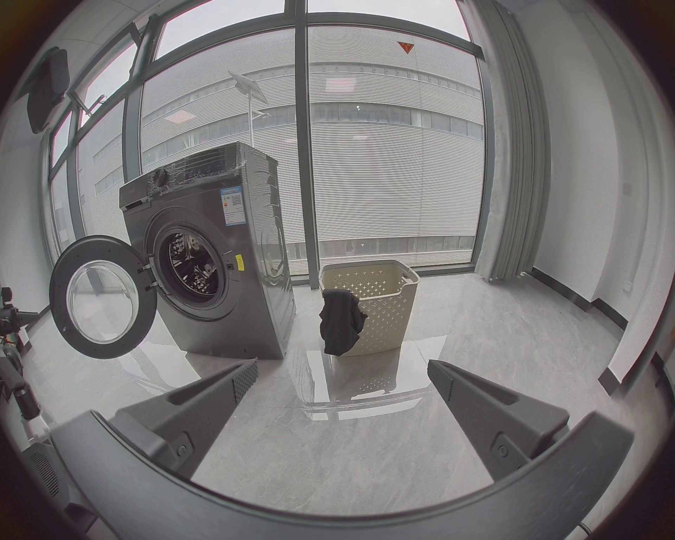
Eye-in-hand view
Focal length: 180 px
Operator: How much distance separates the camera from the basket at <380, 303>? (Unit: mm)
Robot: 642
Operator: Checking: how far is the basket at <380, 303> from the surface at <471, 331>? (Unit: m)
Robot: 0.623
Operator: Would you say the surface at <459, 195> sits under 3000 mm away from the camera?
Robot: yep
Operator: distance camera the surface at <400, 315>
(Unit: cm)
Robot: 68.7
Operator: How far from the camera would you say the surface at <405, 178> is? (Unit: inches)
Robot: 46.5
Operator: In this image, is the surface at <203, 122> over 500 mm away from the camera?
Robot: yep
